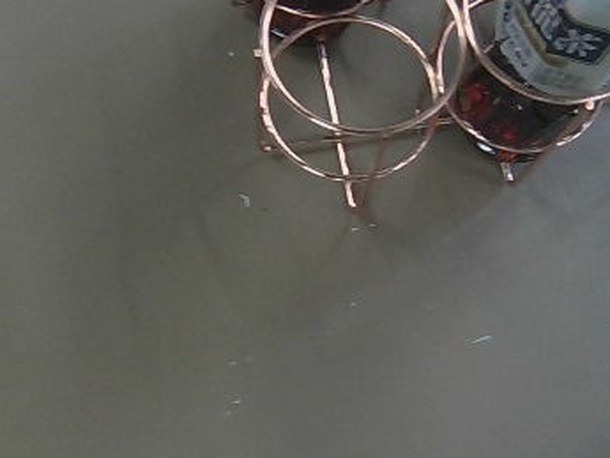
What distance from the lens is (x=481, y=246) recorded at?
0.386 meters

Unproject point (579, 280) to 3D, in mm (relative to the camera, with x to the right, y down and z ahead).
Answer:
(131, 25, 389)

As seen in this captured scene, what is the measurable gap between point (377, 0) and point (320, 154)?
3.57 inches

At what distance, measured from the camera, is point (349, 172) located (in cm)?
38.8

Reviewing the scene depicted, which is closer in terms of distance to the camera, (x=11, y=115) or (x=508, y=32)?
(x=508, y=32)

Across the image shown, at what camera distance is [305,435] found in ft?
1.136

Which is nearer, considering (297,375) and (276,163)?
(297,375)

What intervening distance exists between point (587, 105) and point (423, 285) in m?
0.106

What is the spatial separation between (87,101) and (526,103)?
0.194m

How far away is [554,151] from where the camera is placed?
40.9cm

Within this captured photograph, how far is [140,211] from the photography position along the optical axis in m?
0.367

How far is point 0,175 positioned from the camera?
0.362 m

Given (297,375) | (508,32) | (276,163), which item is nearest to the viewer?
(508,32)

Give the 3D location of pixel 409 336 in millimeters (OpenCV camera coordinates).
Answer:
(47, 49, 367)

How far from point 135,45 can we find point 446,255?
175 mm

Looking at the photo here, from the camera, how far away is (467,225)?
389mm

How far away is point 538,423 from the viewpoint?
36.3 cm

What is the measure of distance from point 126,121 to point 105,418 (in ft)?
0.436

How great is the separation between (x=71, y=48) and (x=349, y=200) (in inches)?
5.72

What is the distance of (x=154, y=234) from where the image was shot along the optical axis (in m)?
0.364

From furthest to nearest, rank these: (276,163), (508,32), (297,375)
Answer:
(276,163) > (297,375) > (508,32)

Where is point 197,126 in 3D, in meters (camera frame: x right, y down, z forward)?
(-0.049, -0.047, 0.383)
